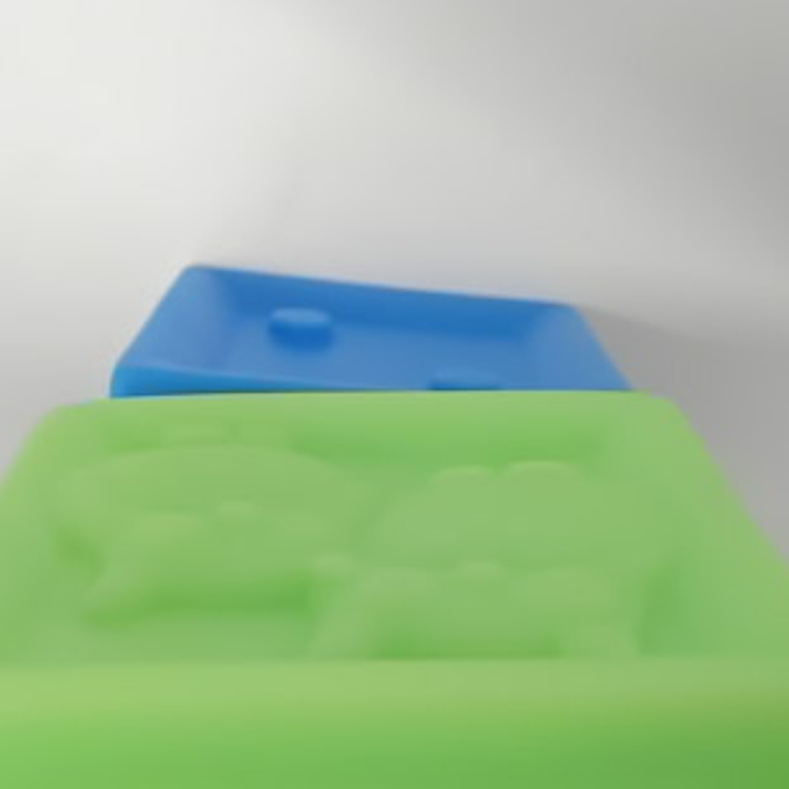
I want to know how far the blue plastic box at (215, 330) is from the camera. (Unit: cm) 14.9 centimeters
